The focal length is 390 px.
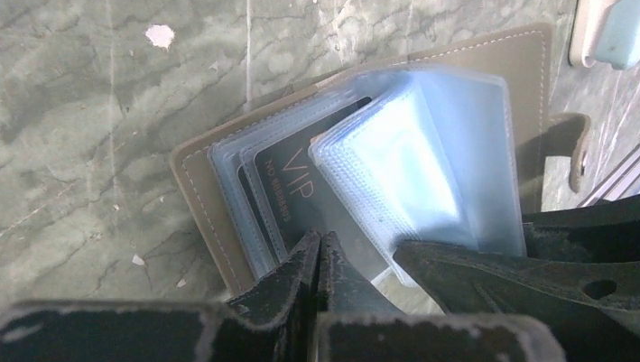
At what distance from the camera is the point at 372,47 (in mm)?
159

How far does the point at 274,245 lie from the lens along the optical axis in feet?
0.460

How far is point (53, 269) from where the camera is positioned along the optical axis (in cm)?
11.2

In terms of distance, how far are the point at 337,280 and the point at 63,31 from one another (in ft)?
0.301

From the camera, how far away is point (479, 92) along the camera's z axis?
0.410 ft

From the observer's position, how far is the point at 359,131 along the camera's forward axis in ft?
0.416

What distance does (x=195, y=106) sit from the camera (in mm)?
124

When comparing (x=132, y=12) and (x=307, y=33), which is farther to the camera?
(x=307, y=33)

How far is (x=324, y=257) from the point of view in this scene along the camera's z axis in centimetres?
11.3

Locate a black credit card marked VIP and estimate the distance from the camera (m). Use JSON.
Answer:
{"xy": [292, 194], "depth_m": 0.139}

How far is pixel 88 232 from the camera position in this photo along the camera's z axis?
0.376ft

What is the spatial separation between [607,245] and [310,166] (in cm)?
11.0

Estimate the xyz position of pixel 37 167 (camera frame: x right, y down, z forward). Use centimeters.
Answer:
(-7.3, -0.3, 10.4)

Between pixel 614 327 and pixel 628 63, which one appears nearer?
pixel 614 327

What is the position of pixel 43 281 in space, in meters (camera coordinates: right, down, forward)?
(-0.077, 0.028, 0.111)

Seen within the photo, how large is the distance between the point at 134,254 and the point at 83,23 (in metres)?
0.067

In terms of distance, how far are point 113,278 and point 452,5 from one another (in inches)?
7.03
